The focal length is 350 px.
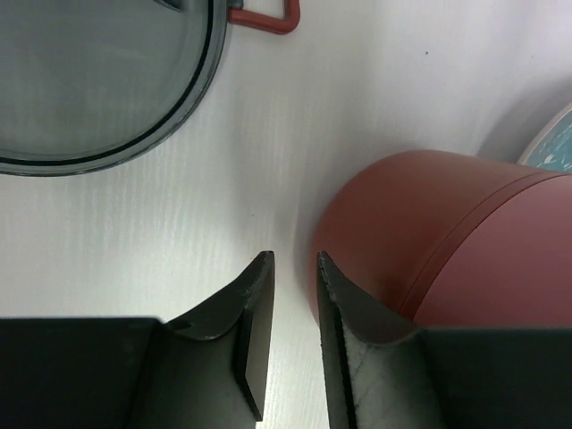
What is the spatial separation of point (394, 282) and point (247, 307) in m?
0.07

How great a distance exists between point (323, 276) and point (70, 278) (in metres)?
0.13

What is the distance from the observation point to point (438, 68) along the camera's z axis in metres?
0.22

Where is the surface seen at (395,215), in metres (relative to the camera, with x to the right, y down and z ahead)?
(0.047, 0.000, 0.155)

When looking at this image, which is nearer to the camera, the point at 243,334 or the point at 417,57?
the point at 243,334

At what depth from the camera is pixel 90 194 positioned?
160mm

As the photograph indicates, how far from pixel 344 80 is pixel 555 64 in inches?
7.21

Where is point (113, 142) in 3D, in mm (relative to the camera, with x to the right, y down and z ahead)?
(-74, -31, 146)

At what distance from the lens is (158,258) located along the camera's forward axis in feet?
0.60

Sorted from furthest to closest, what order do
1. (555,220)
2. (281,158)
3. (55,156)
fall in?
1. (281,158)
2. (55,156)
3. (555,220)

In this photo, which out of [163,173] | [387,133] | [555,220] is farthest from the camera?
[387,133]

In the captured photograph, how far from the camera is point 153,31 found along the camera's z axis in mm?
140

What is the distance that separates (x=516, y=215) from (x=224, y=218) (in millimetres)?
134

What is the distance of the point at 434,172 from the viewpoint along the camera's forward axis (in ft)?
0.54

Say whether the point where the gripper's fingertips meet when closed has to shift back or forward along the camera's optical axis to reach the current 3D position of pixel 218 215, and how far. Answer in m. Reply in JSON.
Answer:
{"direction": "forward", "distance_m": 0.039}

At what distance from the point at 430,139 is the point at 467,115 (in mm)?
35

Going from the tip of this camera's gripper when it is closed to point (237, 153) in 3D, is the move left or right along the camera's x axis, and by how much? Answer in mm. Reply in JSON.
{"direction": "left", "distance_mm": 29}

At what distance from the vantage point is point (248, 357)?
7.3cm

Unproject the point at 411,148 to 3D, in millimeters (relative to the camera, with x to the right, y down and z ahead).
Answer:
(79, -43, 227)

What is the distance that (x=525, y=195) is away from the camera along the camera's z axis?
0.12 m

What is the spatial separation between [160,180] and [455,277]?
0.446ft

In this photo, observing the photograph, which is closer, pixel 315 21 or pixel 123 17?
pixel 123 17

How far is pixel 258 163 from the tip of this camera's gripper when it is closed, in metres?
0.06

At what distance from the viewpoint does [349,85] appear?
19.5 cm

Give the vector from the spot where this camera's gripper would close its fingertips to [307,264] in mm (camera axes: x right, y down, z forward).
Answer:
(9, 12, 72)

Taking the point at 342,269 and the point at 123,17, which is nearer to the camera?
the point at 123,17

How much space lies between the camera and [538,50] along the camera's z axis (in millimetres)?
246
